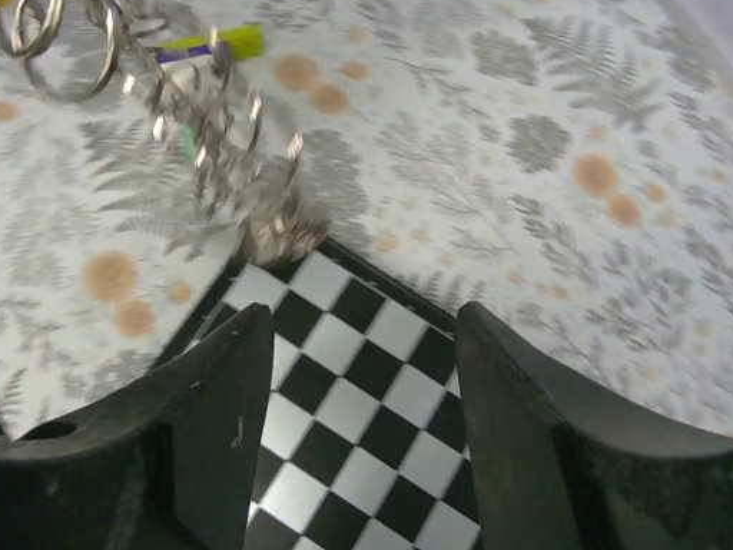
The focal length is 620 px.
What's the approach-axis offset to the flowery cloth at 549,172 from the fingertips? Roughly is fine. 322 mm more.
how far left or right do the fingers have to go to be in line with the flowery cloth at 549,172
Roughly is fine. It's 165 mm to the right.
